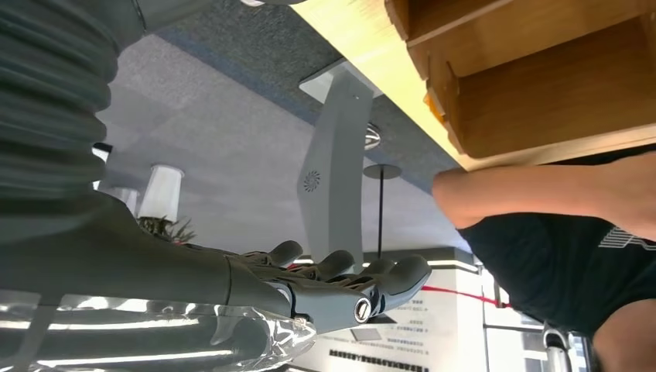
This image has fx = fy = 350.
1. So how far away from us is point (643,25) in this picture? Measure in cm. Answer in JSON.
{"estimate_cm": 17.5}
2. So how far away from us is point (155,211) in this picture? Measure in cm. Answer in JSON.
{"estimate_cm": 297.6}
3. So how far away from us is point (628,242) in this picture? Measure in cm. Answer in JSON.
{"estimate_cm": 65.6}
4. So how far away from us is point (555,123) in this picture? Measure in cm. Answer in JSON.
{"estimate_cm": 18.9}
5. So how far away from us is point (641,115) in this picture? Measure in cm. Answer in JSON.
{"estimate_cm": 16.6}
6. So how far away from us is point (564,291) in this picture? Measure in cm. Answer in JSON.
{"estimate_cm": 67.8}
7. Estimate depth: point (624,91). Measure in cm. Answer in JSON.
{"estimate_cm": 17.3}
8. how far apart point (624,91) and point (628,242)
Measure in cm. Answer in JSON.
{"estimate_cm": 66.4}
